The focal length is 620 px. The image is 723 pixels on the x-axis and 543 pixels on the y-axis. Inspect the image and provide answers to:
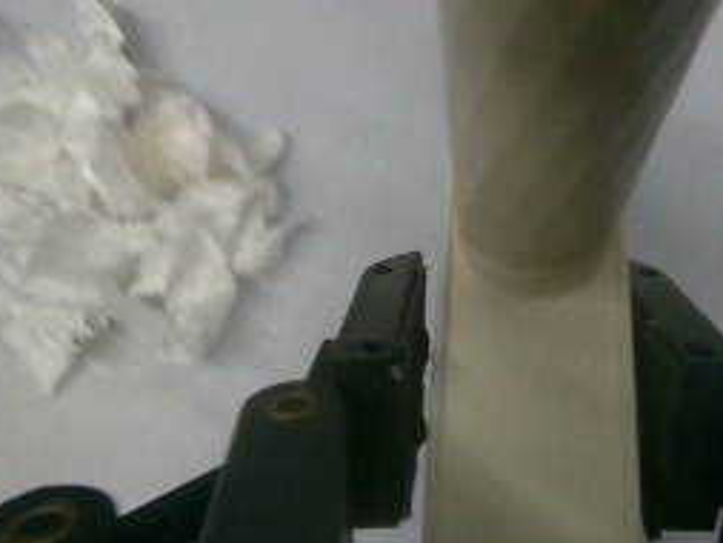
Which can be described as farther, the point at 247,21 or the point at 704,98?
the point at 247,21

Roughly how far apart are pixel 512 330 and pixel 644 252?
0.110 metres

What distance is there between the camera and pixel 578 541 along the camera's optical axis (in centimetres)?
6.6

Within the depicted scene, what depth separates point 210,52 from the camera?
24.3cm

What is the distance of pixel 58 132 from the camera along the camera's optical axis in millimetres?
197

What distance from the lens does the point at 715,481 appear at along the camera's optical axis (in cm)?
6.9

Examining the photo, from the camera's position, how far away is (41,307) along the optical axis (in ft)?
0.658

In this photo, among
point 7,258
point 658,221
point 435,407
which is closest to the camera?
point 435,407

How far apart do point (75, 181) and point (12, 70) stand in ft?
0.344

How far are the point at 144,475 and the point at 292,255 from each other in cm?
7.4

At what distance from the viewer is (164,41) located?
9.88 inches

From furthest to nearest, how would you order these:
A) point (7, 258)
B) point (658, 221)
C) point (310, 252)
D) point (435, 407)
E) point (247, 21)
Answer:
point (247, 21) → point (7, 258) → point (310, 252) → point (658, 221) → point (435, 407)

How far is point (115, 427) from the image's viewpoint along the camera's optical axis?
188mm

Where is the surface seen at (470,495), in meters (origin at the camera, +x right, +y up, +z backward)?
(0.013, -0.026, -0.070)

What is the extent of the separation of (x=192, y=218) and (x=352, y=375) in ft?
0.405

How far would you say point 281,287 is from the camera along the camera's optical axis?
194 millimetres

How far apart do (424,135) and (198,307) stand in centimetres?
8.9

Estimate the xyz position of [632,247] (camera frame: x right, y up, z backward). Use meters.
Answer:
(0.079, 0.007, -0.172)

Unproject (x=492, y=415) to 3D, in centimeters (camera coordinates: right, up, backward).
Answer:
(1.6, -1.8, -7.5)

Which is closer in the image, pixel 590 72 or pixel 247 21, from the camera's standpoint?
pixel 590 72

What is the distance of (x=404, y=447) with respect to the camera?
0.078 metres

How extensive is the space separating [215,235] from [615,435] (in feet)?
0.462

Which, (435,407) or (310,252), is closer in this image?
(435,407)
